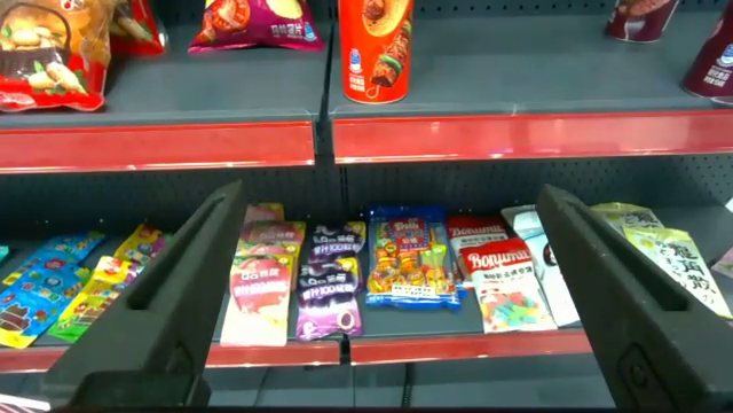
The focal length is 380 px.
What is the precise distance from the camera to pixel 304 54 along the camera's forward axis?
45.3cm

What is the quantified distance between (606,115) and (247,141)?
0.33 meters

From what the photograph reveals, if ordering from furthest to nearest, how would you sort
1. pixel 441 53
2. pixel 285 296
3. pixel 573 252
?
pixel 285 296 > pixel 441 53 > pixel 573 252

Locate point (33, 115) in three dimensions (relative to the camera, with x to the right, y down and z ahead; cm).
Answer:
(-32.0, -9.4, 34.3)

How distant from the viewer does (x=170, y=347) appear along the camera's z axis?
73 mm

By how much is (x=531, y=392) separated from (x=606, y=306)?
40.53 inches

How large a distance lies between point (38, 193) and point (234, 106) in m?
0.65

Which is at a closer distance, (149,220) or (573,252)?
(573,252)

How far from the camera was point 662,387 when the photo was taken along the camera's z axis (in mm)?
73

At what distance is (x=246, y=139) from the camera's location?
332mm

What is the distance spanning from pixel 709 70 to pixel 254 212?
2.372ft

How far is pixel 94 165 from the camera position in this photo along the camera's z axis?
0.34 meters

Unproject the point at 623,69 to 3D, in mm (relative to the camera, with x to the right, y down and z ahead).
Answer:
(271, -158, 399)

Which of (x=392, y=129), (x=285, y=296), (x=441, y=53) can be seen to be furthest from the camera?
(x=285, y=296)

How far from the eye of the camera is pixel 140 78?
0.41 meters

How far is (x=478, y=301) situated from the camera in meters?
0.66

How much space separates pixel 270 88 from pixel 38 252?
2.264 feet

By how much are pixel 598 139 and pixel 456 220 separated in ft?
1.51

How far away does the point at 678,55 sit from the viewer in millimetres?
427

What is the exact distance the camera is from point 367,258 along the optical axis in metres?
0.72

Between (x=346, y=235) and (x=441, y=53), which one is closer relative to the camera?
(x=441, y=53)

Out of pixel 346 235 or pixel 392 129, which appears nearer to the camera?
pixel 392 129

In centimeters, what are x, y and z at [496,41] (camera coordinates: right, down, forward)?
(15.9, -22.2, 47.3)
